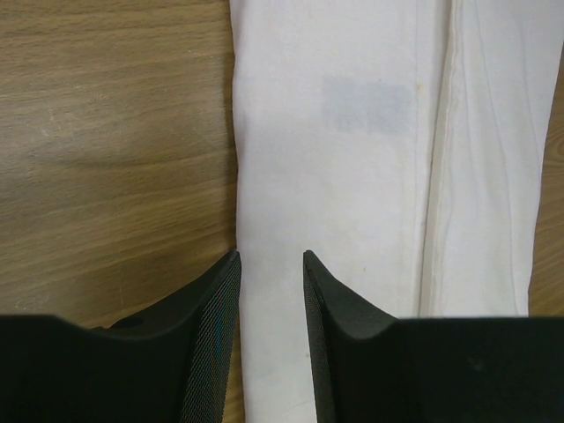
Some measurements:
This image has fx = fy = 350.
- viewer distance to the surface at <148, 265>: 7 in
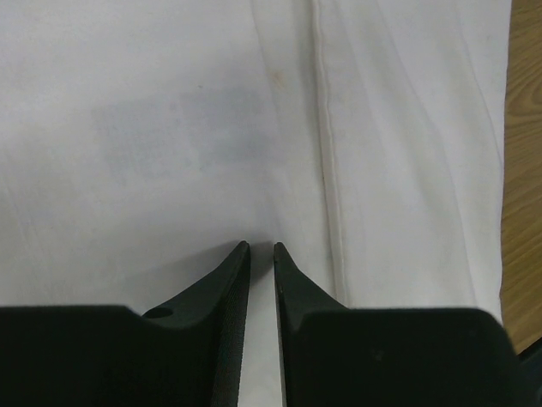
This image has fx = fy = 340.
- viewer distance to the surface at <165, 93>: 5 in
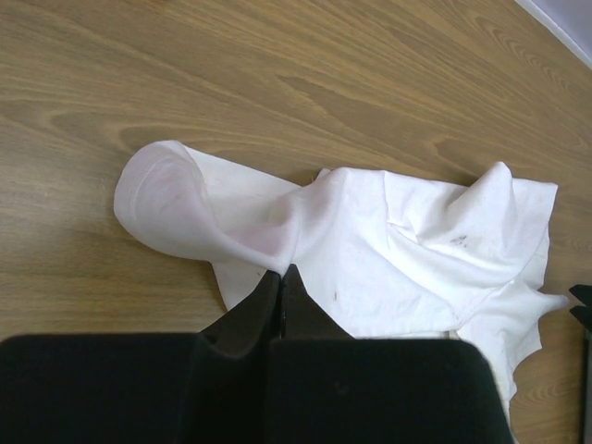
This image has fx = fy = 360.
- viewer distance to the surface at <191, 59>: 10 in
